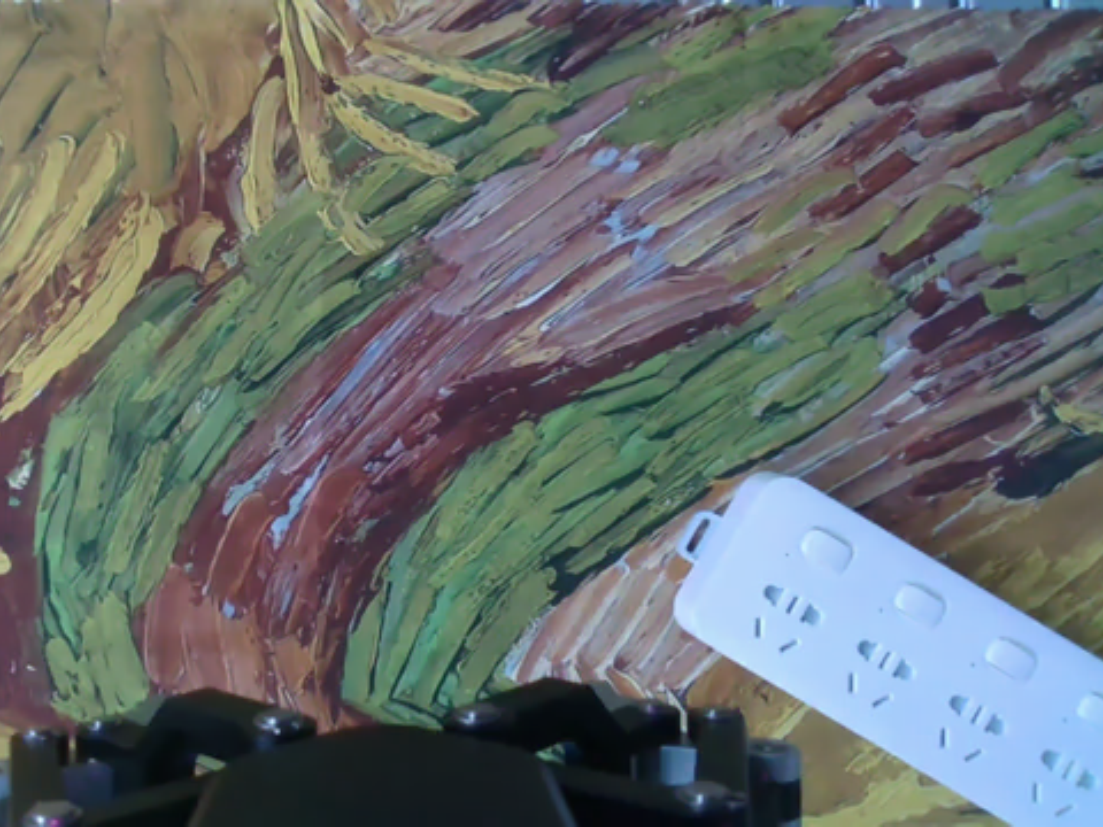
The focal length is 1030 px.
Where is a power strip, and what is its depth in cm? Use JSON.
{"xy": [842, 616], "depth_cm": 39.2}
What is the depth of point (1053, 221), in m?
0.423
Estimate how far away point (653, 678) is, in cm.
42.0
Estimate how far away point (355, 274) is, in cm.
41.6
